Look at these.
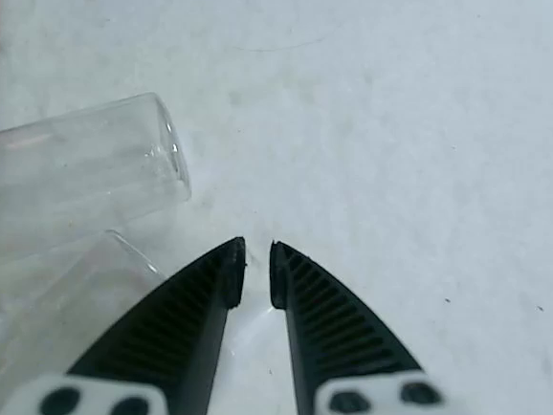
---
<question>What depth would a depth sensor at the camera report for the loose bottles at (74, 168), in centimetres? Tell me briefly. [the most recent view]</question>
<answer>About 18.3 centimetres from the camera.</answer>
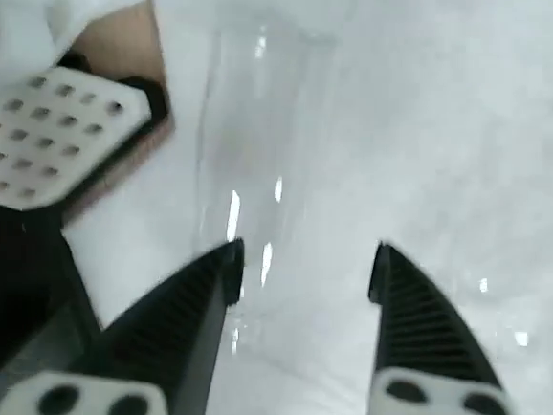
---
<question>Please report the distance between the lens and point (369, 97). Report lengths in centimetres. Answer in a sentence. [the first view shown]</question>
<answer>It's about 22.9 centimetres away.</answer>
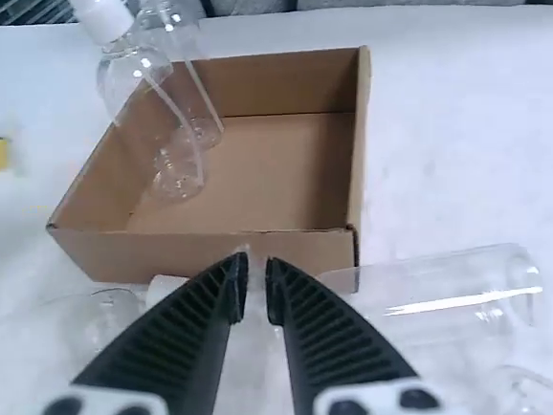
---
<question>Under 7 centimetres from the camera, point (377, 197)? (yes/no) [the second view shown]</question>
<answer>no</answer>
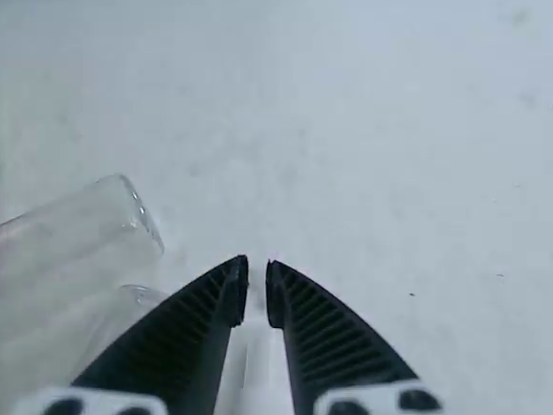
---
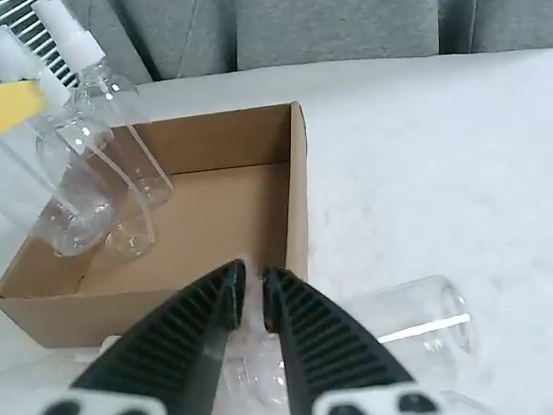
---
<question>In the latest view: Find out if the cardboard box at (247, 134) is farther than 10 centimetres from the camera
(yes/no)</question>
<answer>yes</answer>
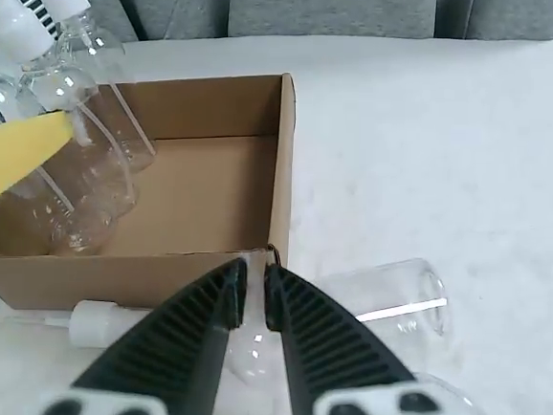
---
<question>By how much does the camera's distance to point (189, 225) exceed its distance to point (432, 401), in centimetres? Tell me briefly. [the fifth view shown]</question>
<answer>Looks like 24.1 centimetres.</answer>
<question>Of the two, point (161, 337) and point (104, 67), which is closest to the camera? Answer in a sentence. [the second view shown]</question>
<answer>It looks like point (161, 337) is nearer.</answer>
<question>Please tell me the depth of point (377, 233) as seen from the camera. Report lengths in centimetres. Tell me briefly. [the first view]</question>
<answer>Maybe 19.8 centimetres.</answer>
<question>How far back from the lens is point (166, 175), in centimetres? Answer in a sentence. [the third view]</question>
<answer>The depth is 30.5 centimetres.</answer>
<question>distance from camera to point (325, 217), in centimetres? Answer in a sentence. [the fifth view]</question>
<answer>It's 30.3 centimetres away.</answer>
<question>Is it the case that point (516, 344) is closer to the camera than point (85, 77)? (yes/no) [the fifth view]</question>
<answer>yes</answer>
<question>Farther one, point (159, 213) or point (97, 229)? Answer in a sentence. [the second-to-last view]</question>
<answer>Point (159, 213) is farther.</answer>
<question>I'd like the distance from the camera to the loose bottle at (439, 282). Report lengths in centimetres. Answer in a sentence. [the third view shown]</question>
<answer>The loose bottle at (439, 282) sits about 23.1 centimetres away.</answer>
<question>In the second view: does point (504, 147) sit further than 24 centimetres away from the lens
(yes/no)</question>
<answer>no</answer>
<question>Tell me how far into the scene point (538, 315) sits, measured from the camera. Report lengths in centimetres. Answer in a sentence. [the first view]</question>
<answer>Its depth is about 19.9 centimetres.</answer>
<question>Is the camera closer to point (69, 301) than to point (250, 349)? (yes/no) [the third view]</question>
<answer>no</answer>
